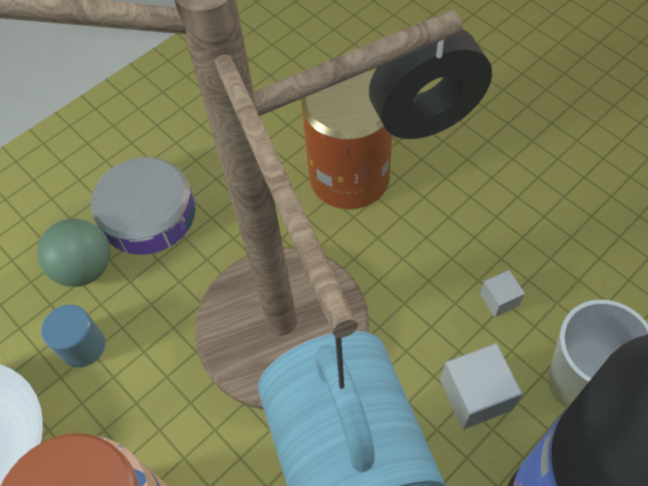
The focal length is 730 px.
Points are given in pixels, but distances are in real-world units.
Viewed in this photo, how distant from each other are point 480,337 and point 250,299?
191 mm

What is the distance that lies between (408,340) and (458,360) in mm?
63

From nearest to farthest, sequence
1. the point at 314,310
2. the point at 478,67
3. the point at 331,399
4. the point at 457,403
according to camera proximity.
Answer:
1. the point at 331,399
2. the point at 478,67
3. the point at 457,403
4. the point at 314,310

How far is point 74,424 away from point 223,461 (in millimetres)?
120

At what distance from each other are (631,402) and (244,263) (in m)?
0.374

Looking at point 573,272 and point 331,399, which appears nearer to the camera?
point 331,399

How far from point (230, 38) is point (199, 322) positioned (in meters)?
0.324

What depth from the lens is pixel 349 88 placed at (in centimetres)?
58.1

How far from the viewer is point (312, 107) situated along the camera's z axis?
573mm

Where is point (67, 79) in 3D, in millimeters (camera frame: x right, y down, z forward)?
(-616, -393, 1775)

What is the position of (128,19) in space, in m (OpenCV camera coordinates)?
(-0.078, -0.089, 0.293)

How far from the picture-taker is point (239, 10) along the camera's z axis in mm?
787

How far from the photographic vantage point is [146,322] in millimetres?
608

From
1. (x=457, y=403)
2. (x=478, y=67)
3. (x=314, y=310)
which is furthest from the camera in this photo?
(x=314, y=310)

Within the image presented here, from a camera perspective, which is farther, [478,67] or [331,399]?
[478,67]

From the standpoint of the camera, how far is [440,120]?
43.3 centimetres

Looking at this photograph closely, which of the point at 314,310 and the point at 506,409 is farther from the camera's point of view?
the point at 314,310

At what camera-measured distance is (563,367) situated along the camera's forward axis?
502 mm

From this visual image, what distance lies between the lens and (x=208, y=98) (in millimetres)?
341

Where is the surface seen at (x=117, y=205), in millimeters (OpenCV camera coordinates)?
(-175, -31, 625)

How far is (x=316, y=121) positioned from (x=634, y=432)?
0.347 meters

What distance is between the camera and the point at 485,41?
0.750 meters

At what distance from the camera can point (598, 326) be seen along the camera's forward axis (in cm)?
53.1
